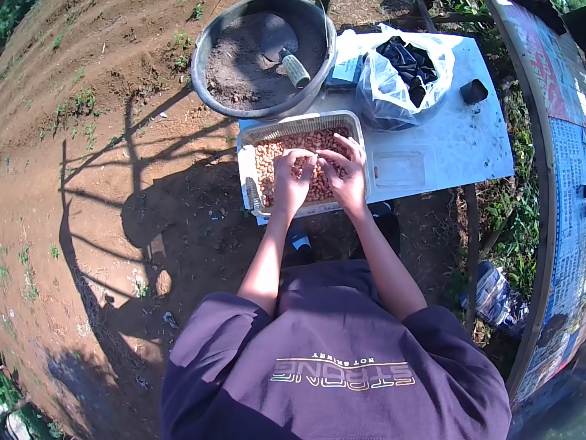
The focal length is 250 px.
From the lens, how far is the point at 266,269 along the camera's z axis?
1.393 feet

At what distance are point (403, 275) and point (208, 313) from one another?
1.070 feet

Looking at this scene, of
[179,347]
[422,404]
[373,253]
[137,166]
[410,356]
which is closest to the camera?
[422,404]

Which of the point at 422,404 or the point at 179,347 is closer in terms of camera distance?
the point at 422,404

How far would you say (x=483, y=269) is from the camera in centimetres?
106.2

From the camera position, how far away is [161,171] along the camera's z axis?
3.818 feet

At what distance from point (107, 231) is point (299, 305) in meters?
1.391

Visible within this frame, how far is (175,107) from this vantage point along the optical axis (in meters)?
1.256

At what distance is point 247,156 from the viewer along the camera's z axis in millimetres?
575

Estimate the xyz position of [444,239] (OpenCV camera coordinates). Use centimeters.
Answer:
(84.9, 11.0, 119.7)

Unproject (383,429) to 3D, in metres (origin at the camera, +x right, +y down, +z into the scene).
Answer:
(0.075, 0.188, 0.150)

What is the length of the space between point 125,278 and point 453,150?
1696 millimetres

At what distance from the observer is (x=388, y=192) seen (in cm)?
59.7

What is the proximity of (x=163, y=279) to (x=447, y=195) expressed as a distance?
1.630 m

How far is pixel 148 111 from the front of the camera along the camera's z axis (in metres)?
1.223

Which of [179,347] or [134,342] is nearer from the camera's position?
[179,347]

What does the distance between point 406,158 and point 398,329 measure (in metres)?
0.450

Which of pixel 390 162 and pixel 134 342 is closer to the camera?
pixel 390 162

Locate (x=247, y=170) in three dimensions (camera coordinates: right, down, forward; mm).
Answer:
(-110, -118, 577)

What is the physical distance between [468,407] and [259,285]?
364mm

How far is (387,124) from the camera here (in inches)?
19.39

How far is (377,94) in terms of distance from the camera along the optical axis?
0.425m

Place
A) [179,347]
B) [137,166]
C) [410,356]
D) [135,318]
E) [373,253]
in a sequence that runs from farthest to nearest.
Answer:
[135,318], [137,166], [373,253], [179,347], [410,356]
